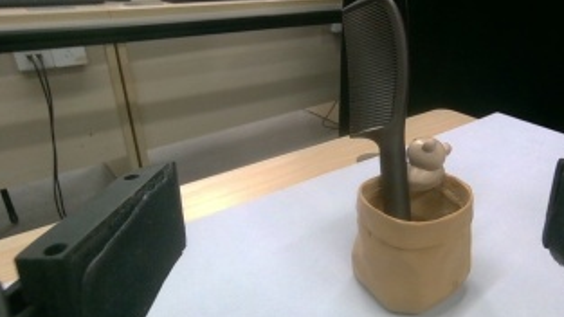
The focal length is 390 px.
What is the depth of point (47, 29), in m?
0.809
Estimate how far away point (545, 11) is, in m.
0.803
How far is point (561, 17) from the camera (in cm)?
77.1
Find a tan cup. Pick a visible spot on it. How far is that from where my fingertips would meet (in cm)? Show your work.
Where the fingertips would meet: pixel (358, 177), depth ≈ 11.4 cm
Tan cup: pixel (409, 254), depth ≈ 23.6 cm
Forward = object depth - fingertip depth = 23.6 - 11.4 = 12.2 cm
Right of the fingertips ≈ 4.2 cm
Down from the fingertips ≈ 5.5 cm
Total distance = √(forward² + right² + down²) = √(12.2² + 4.2² + 5.5²) = 14.0 cm
